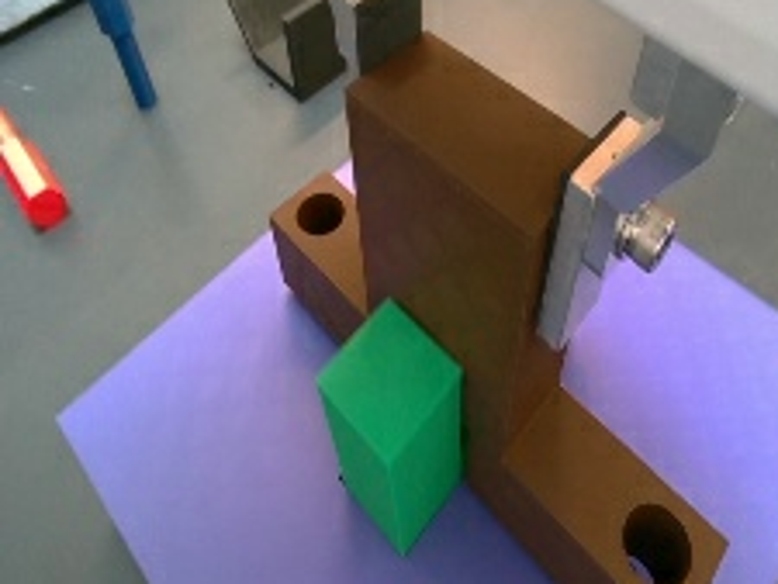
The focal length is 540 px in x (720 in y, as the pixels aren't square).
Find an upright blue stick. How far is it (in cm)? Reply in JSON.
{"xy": [112, 12], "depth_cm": 35.1}
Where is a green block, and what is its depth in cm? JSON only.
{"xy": [392, 419], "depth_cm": 15.0}
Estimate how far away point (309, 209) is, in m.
0.24
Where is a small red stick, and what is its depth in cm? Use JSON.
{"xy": [29, 174], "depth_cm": 33.5}
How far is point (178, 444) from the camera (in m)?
0.21
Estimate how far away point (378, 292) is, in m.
0.18
